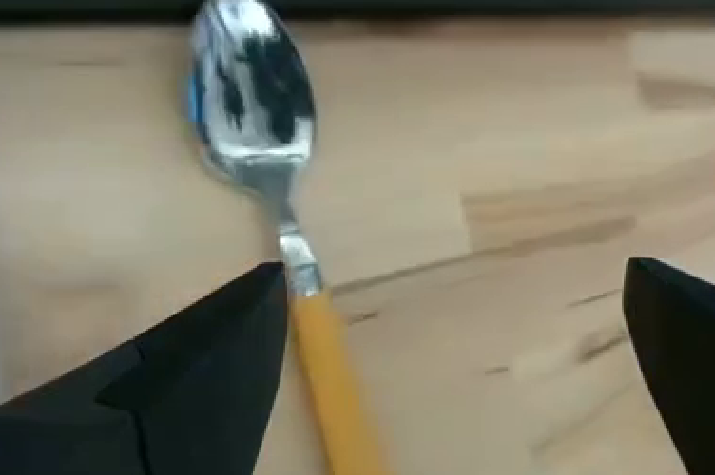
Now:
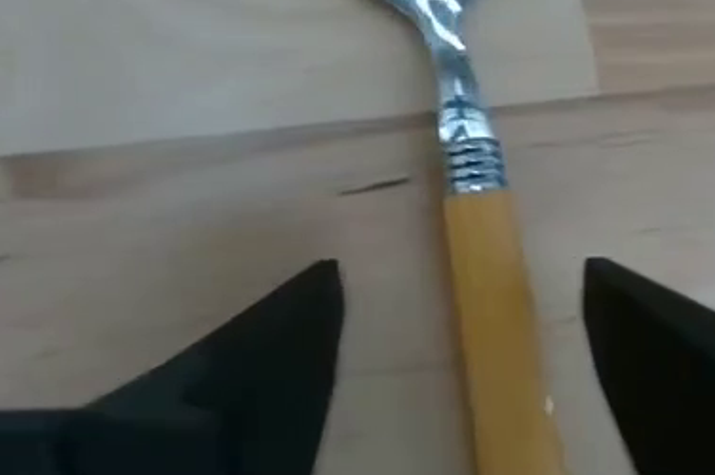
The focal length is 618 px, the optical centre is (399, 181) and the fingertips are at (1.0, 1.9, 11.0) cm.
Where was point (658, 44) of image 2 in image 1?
[504, 218]
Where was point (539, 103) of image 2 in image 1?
[448, 259]
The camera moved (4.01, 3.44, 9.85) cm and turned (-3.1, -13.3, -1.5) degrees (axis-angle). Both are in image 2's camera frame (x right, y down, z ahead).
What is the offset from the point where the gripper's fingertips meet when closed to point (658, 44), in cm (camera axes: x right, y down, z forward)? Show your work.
Match in image 1: (504, 218)
Lens distortion: small
Without the rotation = (504, 218) rotated by (3.1, 13.3, 1.5) degrees = (660, 191)
Parallax in y = 191 − 44 = 147 px
Pixels from centre = 191 − 181 = 10 px
Depth = (focal length × move down − pixels from centre × move ahead) / parallax = (618 × 3.44 − 10 × 9.85) / 147 = (2125.92 − 98.5) / 147 = 2027.42 / 147 = 13.8 cm
Right of the camera = (x − centre x) × depth / focal length = (658 − 399) × 13.8 / 618 = 5.8 cm
Down from the camera = (y − centre y) × depth / focal length = (44 − 181) × 13.8 / 618 = -3.1 cm
Offset = (right, down, depth) − fingertips = (5.8, -3.1, 13.8) − (1.0, 1.9, 11.0) = (4.8, -5.0, 2.8) cm
Between the fingers? no
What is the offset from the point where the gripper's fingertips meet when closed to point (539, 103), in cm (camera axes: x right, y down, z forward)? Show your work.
Match in image 1: (448, 259)
Lens distortion: small
Without the rotation = (448, 259) rotated by (3.1, 13.3, 1.5) degrees = (595, 231)
Parallax in y = 231 − 103 = 128 px
Pixels from centre = 231 − 181 = 50 px
Depth = (focal length × move down − pixels from centre × move ahead) / parallax = (618 × 3.44 − 50 × 9.85) / 128 = (2125.92 − 492.5) / 128 = 1633.42 / 128 = 12.8 cm
Right of the camera = (x − centre x) × depth / focal length = (539 − 399) × 12.8 / 618 = 2.9 cm
Down from the camera = (y − centre y) × depth / focal length = (103 − 181) × 12.8 / 618 = -1.6 cm
Offset = (right, down, depth) − fingertips = (2.9, -1.6, 12.8) − (1.0, 1.9, 11.0) = (1.9, -3.5, 1.8) cm
Between the fingers? no
